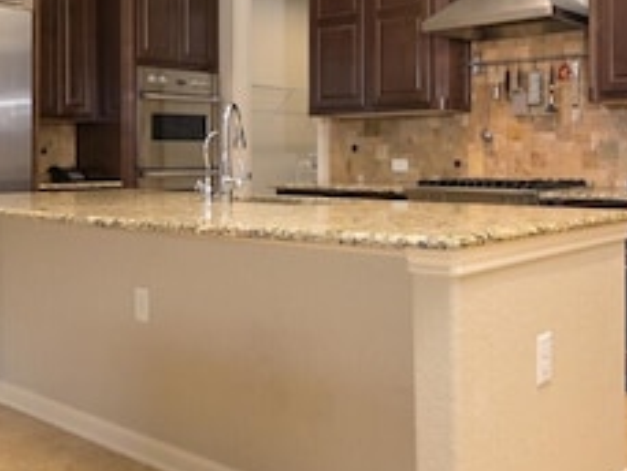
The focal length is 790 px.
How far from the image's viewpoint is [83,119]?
5.80 m

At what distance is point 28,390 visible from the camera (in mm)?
3475

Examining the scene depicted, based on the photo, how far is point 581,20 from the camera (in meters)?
4.00

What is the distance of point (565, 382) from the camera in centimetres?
215

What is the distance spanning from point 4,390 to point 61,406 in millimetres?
464

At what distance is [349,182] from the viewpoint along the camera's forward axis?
18.0ft

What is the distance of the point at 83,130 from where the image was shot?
6.07 meters

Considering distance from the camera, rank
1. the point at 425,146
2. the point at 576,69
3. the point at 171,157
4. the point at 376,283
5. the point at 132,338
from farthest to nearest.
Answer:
the point at 171,157, the point at 425,146, the point at 576,69, the point at 132,338, the point at 376,283

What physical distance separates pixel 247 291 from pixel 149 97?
11.8ft

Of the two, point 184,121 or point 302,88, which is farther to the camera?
point 302,88

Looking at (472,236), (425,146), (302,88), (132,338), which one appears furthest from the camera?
(302,88)

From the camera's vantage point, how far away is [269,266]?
7.94 feet

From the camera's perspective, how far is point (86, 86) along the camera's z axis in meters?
5.74

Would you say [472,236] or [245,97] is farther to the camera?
[245,97]

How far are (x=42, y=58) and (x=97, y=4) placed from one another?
61 centimetres

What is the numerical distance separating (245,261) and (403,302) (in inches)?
23.7

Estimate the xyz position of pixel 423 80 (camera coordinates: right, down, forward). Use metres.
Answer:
(0.66, -0.94, 4.61)

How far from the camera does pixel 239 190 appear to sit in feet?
12.2

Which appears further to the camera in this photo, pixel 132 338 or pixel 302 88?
pixel 302 88

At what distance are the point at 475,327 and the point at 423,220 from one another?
0.33 meters

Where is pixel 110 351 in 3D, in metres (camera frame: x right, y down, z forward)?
(-0.75, 0.42, 3.04)

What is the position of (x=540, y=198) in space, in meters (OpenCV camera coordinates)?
(1.10, -0.19, 3.76)

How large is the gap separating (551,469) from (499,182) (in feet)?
8.14
